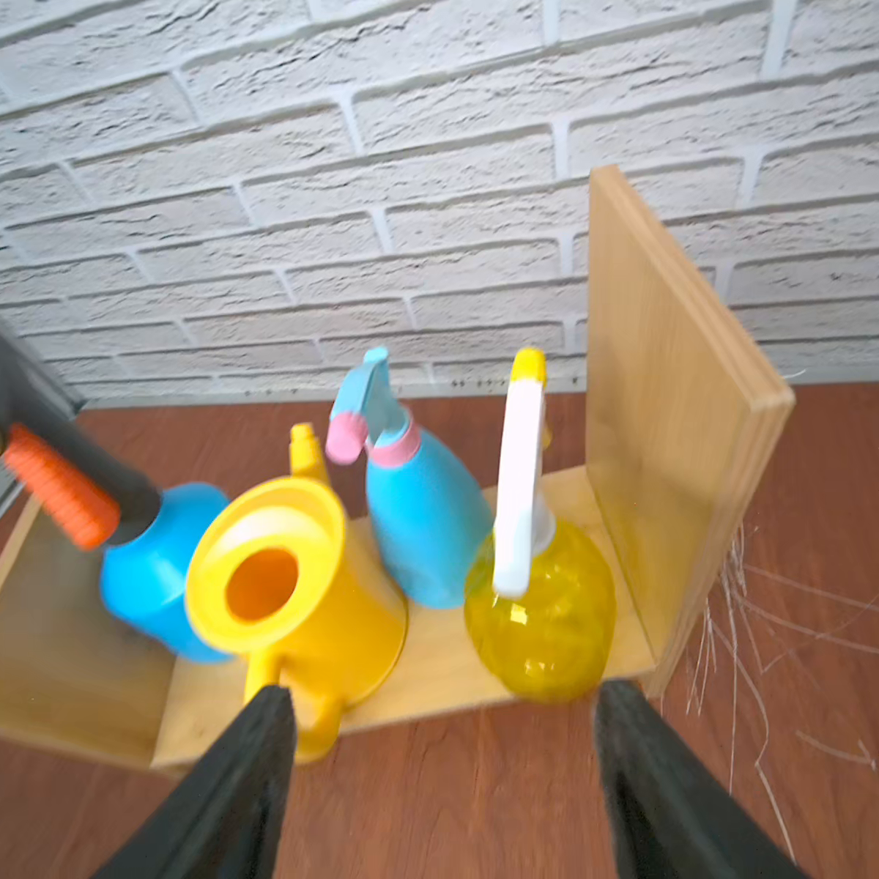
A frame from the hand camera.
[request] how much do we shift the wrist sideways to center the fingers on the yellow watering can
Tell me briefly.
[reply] Around 85 millimetres left.
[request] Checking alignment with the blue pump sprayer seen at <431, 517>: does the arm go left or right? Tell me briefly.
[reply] Left for the blue pump sprayer seen at <431, 517>.
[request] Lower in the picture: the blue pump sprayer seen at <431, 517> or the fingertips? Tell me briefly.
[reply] The fingertips are lower in the picture.
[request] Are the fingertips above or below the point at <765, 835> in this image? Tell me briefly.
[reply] The fingertips appear above the point at <765, 835> in the image.
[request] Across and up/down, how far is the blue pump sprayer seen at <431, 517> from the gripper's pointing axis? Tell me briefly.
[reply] Shift 13 millimetres left and 91 millimetres down.
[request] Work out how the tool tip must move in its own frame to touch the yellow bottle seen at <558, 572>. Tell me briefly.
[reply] It's 57 millimetres right, 92 millimetres down and 142 millimetres forward.
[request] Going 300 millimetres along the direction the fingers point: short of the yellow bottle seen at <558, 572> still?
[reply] No.
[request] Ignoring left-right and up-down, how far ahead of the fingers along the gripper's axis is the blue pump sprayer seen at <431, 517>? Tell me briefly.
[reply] Still 187 millimetres.
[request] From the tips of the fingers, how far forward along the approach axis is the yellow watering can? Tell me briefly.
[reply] 137 millimetres in the pointing direction.
